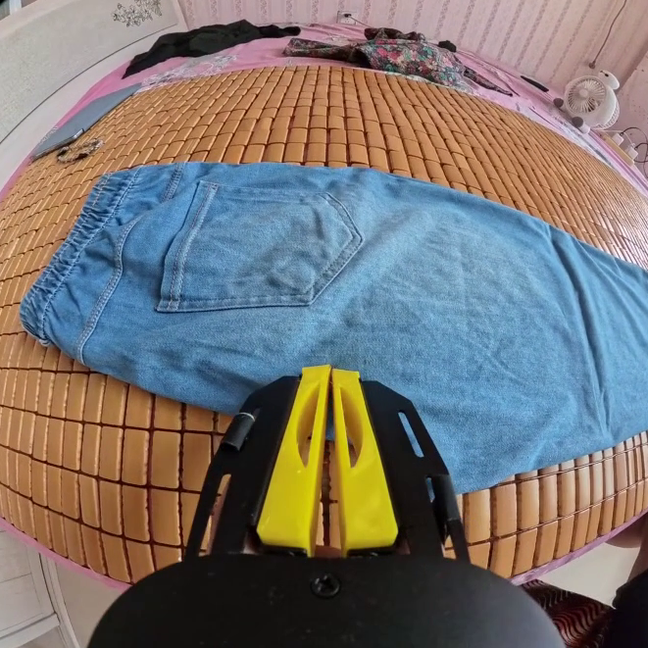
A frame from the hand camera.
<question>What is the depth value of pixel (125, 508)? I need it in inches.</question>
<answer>4.9 in or so.</answer>
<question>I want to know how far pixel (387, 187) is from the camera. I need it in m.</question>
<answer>About 0.240 m.</answer>
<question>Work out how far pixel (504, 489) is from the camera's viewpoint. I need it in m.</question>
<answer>That's 0.138 m.</answer>
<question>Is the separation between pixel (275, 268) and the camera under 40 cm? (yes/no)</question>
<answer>Yes.</answer>
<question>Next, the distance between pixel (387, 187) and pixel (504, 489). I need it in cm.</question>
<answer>I get 26.4 cm.</answer>
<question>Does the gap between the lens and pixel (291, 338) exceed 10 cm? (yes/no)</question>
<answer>Yes.</answer>
